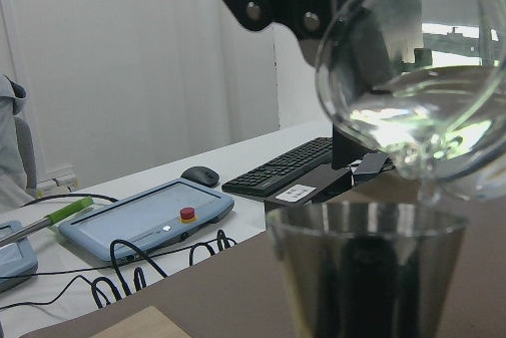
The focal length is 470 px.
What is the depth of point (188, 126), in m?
2.856
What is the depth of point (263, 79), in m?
2.437
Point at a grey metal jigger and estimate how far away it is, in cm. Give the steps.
Pixel: (369, 290)
Edge pixels: (288, 285), (450, 285)
Size in pixels = 450 - 288 = 162 px
Physical size ≈ 4.0 cm
Distance from the camera = focal length * physical size / size in pixels = 470 * 4.0 / 162 = 11.6 cm
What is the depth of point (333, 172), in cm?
108.1
